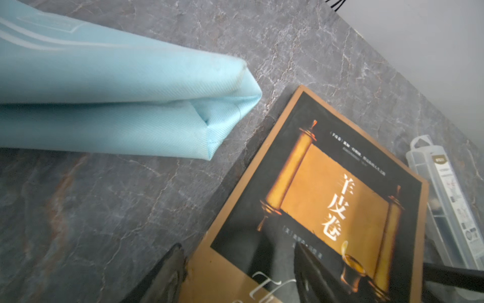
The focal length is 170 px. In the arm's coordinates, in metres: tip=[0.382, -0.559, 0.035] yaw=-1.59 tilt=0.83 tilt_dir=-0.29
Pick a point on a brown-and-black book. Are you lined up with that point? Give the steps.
Brown-and-black book: pixel (327, 188)
Where the gripper would land if it went straight down: (233, 248)
Error right in the image ≈ 0.074 m
Error up in the image ≈ 0.035 m
Image right, in the arm's axes = (cos(yaw), sin(yaw)) = (cos(-1.59), sin(-1.59)) = (-0.019, -1.000)
Image up, in the arm's axes = (-sin(yaw), cos(yaw)) = (1.000, -0.019)
Move = error right · image right + error up · image up = 0.074 · (-0.019, -1.000) + 0.035 · (1.000, -0.019) = (0.034, -0.075) m
New position = tip + move = (0.382, -0.559) + (0.034, -0.075) = (0.416, -0.634) m
Distance to move = √(0.034² + (-0.075)²) = 0.082 m
Lined up (within 0.02 m)? 0.082 ≥ 0.02, so no
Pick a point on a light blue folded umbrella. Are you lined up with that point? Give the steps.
Light blue folded umbrella: pixel (104, 91)
Where the gripper would land if it went straight down: (233, 248)
Error right in the image ≈ -0.063 m
Error up in the image ≈ 0.060 m
Image right, in the arm's axes = (cos(yaw), sin(yaw)) = (cos(-1.59), sin(-1.59)) = (-0.019, -1.000)
Image up, in the arm's axes = (-sin(yaw), cos(yaw)) = (1.000, -0.019)
Move = error right · image right + error up · image up = -0.063 · (-0.019, -1.000) + 0.060 · (1.000, -0.019) = (0.061, 0.062) m
New position = tip + move = (0.382, -0.559) + (0.061, 0.062) = (0.443, -0.497) m
Distance to move = √(0.061² + 0.062²) = 0.087 m
Lined up (within 0.02 m)? 0.087 ≥ 0.02, so no
